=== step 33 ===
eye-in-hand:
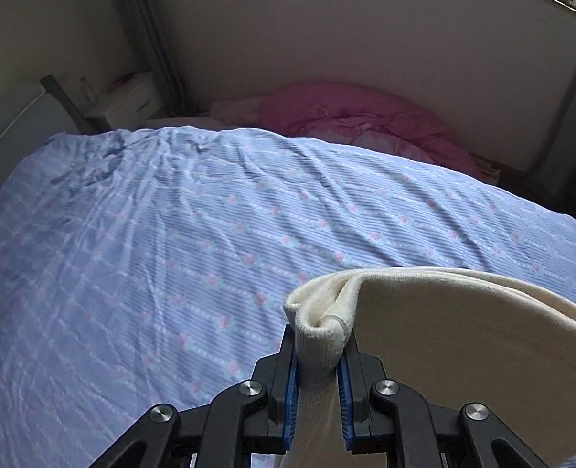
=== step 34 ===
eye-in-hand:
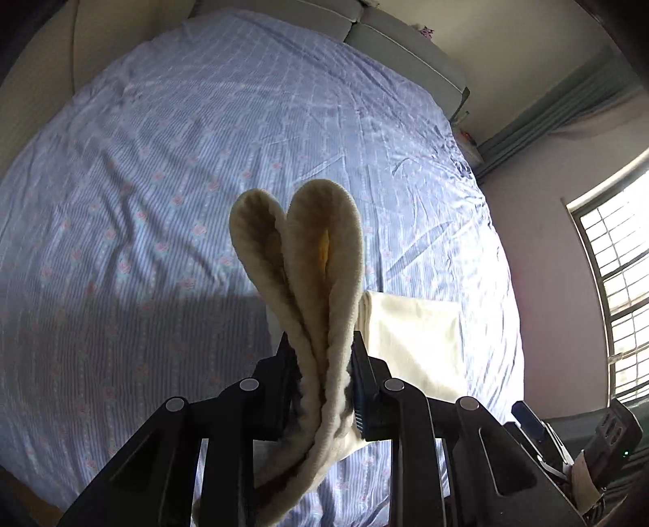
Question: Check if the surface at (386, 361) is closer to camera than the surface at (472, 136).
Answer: yes

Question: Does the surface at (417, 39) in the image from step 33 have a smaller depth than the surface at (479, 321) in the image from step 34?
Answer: no

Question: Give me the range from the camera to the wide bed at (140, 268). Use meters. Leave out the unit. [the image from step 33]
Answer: 0.472

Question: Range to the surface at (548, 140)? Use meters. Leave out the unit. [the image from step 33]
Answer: 0.879

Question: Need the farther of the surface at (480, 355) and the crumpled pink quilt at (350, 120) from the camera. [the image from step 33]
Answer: crumpled pink quilt at (350, 120)

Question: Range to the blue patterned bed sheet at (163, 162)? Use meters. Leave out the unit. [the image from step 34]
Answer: 0.348

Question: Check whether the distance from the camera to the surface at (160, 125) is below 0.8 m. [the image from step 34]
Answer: yes

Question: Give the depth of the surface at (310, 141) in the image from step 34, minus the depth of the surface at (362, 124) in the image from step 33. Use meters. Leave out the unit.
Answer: -0.547

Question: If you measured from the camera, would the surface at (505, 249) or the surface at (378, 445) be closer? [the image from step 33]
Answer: surface at (378, 445)

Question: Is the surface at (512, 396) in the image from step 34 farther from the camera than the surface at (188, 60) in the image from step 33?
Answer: no

